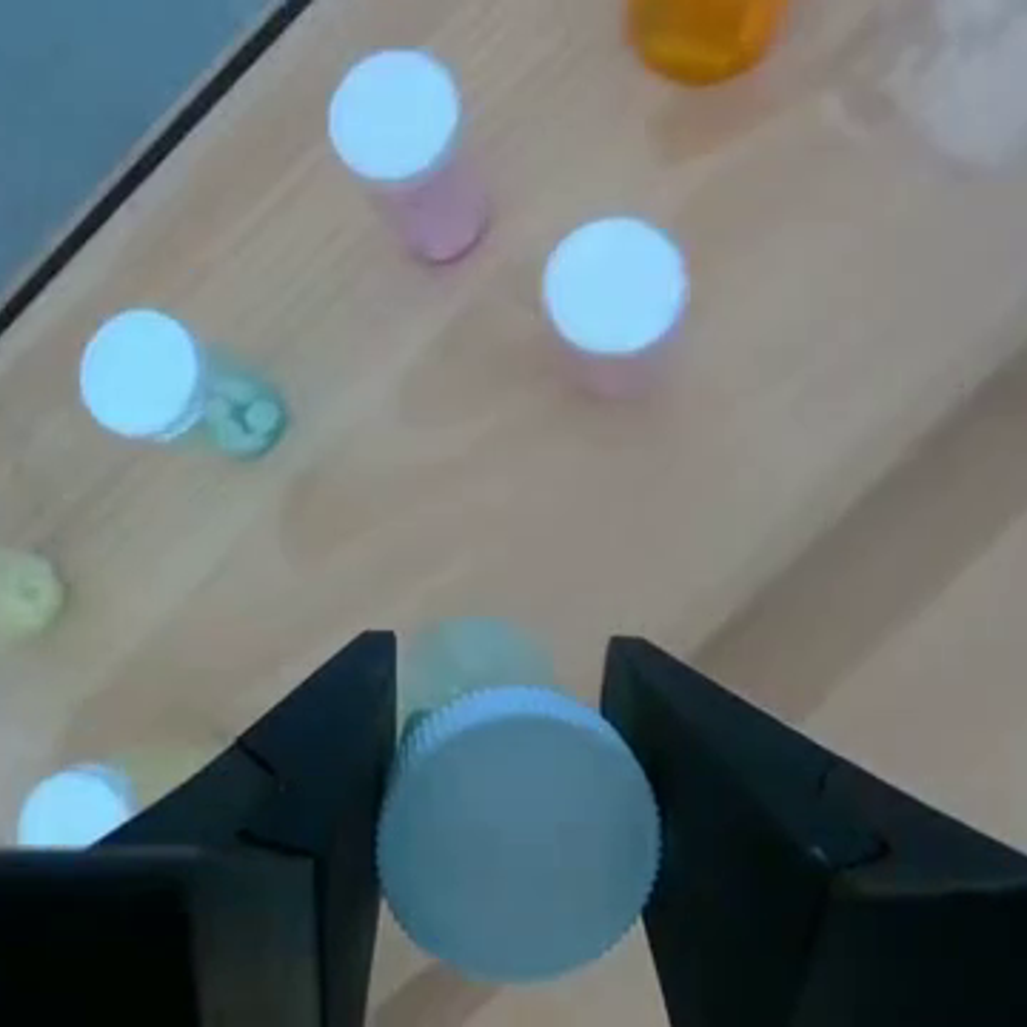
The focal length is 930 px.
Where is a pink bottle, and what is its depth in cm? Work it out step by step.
Pixel: (395, 109)
Edge pixels: (371, 188), (461, 119)
Apparent span = √((461 - 371)² + (188 - 119)²) = 113 px
Actual span ≈ 2.2 cm
Distance from the camera = focal length · actual span / apparent span = 930 · 2.2 / 113 = 18.1 cm
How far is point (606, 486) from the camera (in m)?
0.235
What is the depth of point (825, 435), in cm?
22.7
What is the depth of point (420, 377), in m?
0.244
